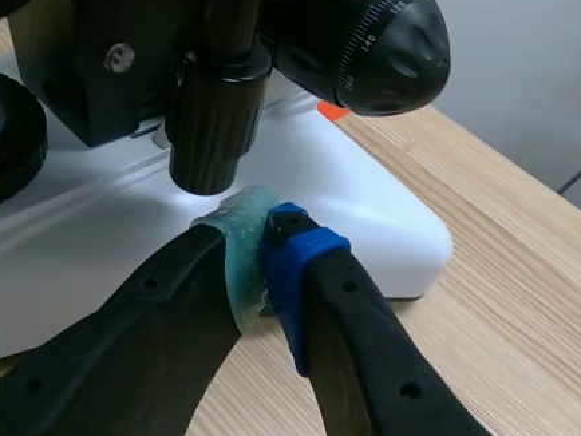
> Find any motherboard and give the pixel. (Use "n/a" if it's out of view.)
n/a
